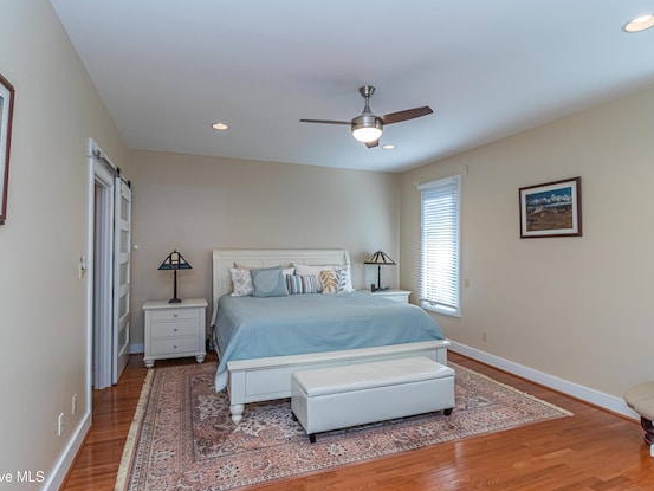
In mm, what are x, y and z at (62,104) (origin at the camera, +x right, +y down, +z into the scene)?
(-1606, -852, 2165)

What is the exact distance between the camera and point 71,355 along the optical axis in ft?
7.60

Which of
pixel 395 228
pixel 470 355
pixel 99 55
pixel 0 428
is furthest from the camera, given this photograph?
pixel 395 228

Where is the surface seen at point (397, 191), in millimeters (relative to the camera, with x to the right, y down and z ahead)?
(1211, -932, 6284)

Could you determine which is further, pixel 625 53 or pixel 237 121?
pixel 237 121

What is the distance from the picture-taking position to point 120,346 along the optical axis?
3.91m

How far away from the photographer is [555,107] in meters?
3.39

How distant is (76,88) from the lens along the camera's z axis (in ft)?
7.96

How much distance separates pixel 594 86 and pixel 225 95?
3.00 meters

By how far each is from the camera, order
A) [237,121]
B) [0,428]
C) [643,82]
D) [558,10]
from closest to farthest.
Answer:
1. [0,428]
2. [558,10]
3. [643,82]
4. [237,121]

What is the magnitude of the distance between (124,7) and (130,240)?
10.9 ft

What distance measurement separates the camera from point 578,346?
3509mm

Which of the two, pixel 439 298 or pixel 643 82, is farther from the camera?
pixel 439 298

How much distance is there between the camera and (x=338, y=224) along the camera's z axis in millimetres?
5857

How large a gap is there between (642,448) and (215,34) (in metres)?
3.98

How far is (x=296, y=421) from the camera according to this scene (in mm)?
2938

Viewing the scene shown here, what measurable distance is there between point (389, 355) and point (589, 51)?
106 inches

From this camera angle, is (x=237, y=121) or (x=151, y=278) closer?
(x=237, y=121)

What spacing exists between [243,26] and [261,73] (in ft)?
1.89

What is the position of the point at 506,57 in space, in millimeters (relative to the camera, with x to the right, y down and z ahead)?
(1220, -1279, 2519)

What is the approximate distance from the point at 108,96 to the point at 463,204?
13.7 feet

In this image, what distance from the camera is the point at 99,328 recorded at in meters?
3.46

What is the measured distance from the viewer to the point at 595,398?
10.9 ft
